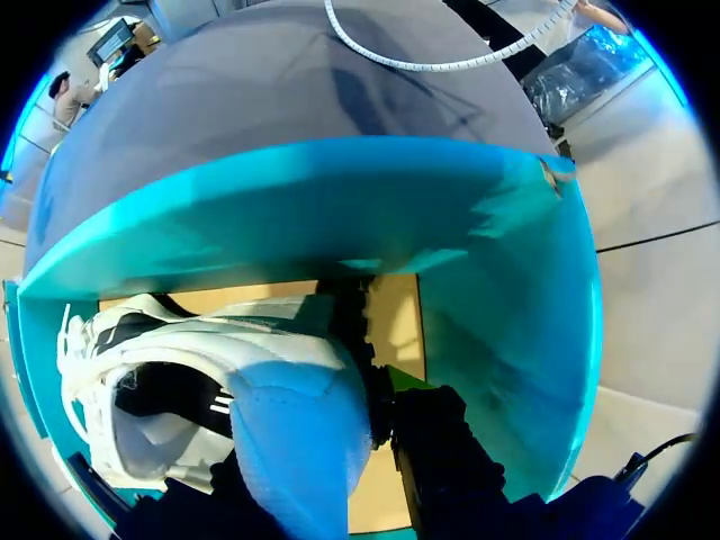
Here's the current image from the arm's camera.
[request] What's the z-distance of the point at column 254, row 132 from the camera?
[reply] 182 millimeters from the camera.
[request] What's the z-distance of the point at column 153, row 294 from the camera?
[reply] 151 millimeters from the camera.
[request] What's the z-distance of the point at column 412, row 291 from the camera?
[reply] 170 millimeters from the camera.
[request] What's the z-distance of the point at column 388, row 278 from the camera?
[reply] 170 millimeters from the camera.
